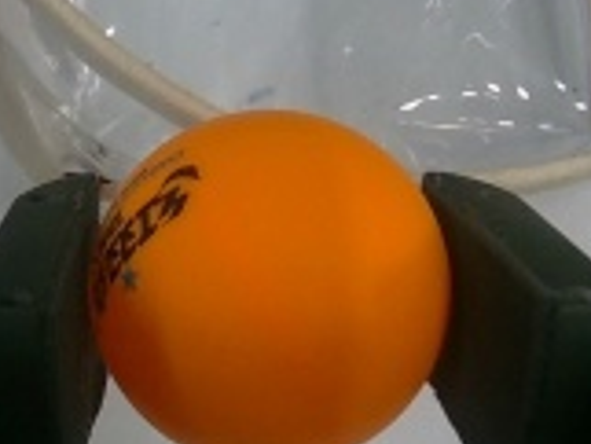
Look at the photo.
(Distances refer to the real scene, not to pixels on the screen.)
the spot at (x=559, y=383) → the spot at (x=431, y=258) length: 2cm
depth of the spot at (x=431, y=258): 9cm
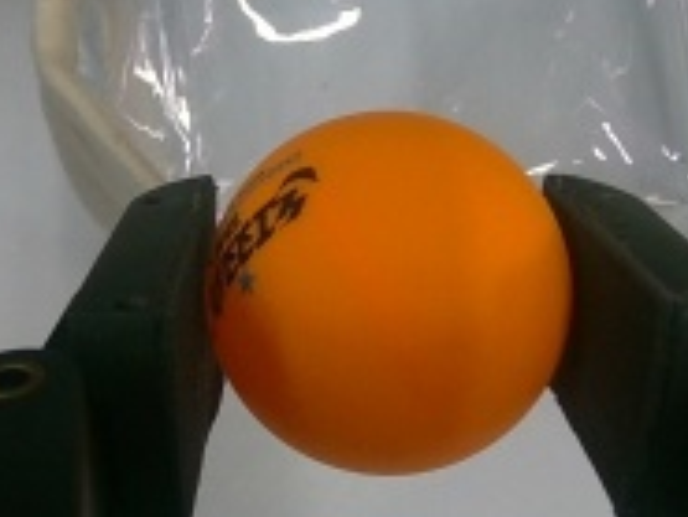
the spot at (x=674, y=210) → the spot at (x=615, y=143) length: 4cm
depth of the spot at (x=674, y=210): 33cm
